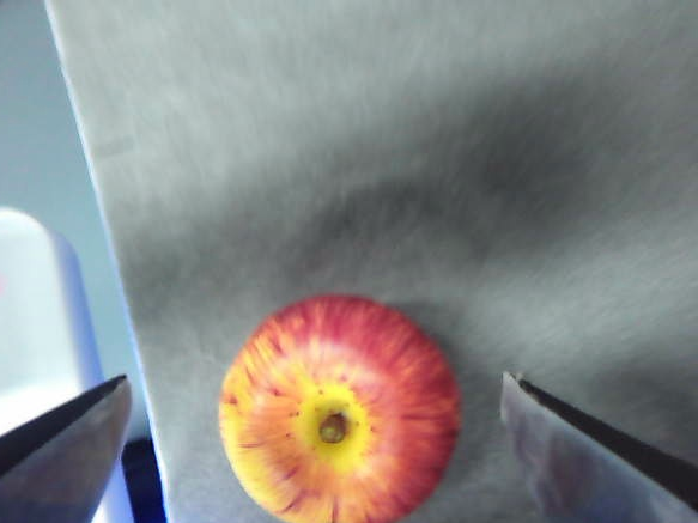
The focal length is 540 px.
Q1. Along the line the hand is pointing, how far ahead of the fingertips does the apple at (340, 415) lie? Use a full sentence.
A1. The approach depth from the fingertips to the apple at (340, 415) is about 0.015m.

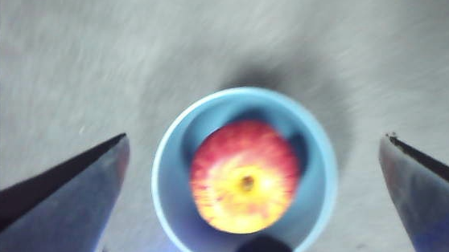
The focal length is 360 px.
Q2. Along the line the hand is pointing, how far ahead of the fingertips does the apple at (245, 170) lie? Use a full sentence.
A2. The approach depth from the fingertips to the apple at (245, 170) is about 0.079m.

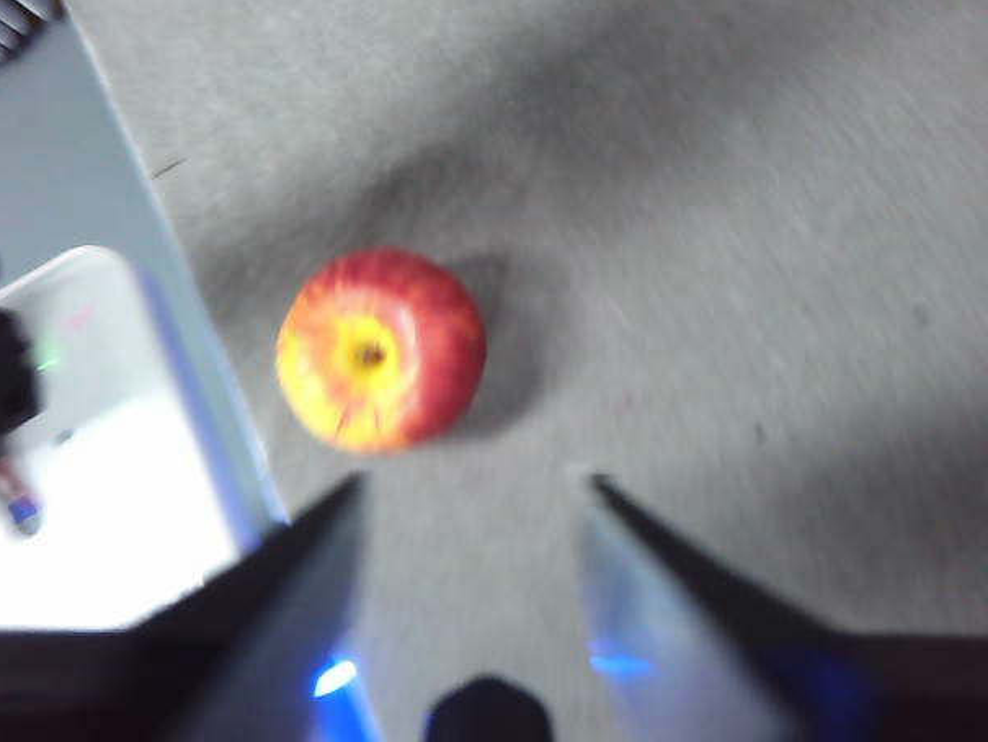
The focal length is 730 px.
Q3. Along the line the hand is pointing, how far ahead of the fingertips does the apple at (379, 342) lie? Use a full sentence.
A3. The approach depth from the fingertips to the apple at (379, 342) is about 0.123m.

